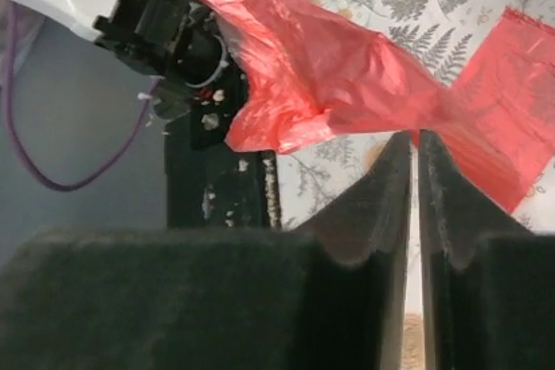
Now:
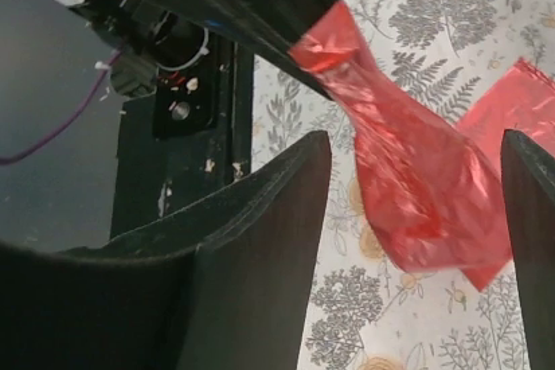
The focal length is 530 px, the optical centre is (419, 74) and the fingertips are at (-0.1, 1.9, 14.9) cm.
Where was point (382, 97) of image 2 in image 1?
out of view
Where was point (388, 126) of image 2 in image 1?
[259, 22]
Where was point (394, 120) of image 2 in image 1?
[265, 16]
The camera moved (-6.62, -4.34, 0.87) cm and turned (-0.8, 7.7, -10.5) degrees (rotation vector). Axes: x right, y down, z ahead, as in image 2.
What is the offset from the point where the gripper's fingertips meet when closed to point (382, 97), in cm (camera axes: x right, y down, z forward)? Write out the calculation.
Match in image 1: out of view, so can't triangulate
Estimated depth ≈ 16.5 cm
Right of the camera = (x − centre x) × depth ÷ focal length = (382 − 419) × 16.5 ÷ 530 = -1.2 cm
Down from the camera = (y − centre y) × depth ÷ focal length = (97 − 74) × 16.5 ÷ 530 = 0.7 cm
From the fingertips = (right, down, depth) − fingertips = (-1.2, 0.7, 16.5) − (-0.1, 1.9, 14.9) = (-1.1, -1.2, 1.6) cm
Would closing now pinch that exact spot? no
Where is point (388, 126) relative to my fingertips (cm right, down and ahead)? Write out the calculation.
Match in image 1: (259, 22)
Lens distortion: small
Without the rotation = (259, 22) rotated by (0.8, -7.7, 10.5) degrees = (191, -25)
Disparity in x = 191 − 388 = -197 px
Pixels from centre = 191 − 419 = -228 px
Depth = (focal length × move right − pixels from centre × move ahead) ÷ disparity = (530 × (-6.62) − (-228) × 0.87) ÷ (-197) = (-3508.6 − (-198.36)) ÷ (-197) = -3310.24 ÷ (-197) = 16.8 cm
Right of the camera = (x − centre x) × depth ÷ focal length = (388 − 419) × 16.8 ÷ 530 = -1.0 cm
Down from the camera = (y − centre y) × depth ÷ focal length = (126 − 74) × 16.8 ÷ 530 = 1.6 cm
From the fingertips = (right, down, depth) − fingertips = (-1.0, 1.6, 16.8) − (-0.1, 1.9, 14.9) = (-0.9, -0.3, 1.9) cm
Would closing now pinch that exact spot? maybe
